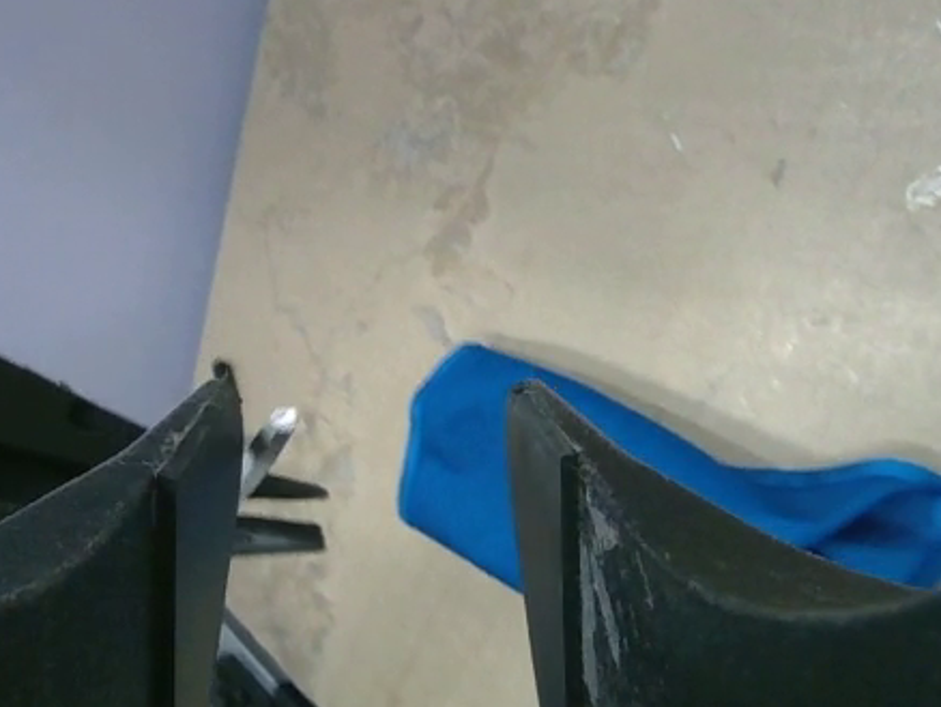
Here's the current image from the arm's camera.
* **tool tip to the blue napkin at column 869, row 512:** 9.4 inches
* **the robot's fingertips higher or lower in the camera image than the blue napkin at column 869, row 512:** higher
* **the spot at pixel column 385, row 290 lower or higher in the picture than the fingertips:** higher
